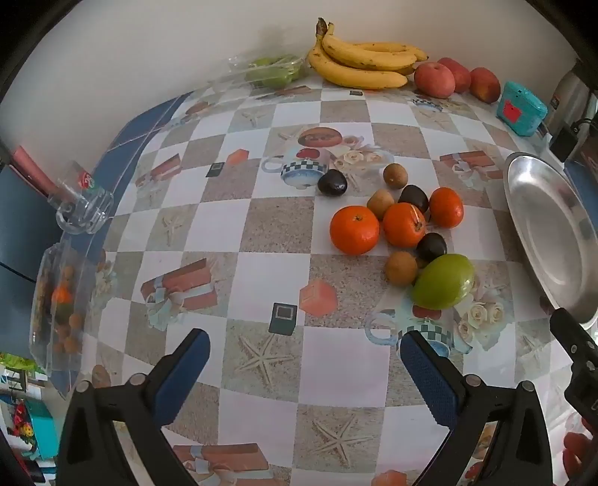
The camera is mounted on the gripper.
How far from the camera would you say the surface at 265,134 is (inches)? 10.4 in
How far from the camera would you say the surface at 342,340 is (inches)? 6.4 in
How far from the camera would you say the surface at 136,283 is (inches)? 8.4 in
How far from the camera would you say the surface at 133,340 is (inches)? 7.4 in
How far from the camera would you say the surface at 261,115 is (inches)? 11.1 in
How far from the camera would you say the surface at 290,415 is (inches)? 5.8 in
